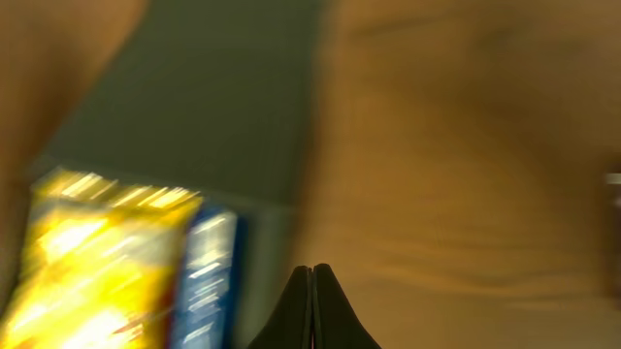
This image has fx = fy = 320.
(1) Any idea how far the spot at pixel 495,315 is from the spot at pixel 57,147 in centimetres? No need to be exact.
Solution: 42
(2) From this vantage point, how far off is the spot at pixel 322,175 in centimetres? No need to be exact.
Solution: 32
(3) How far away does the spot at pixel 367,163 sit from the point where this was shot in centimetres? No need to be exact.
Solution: 32
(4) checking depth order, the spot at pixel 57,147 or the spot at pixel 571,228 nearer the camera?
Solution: spot at pixel 57,147
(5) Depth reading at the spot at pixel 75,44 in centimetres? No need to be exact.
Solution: 33
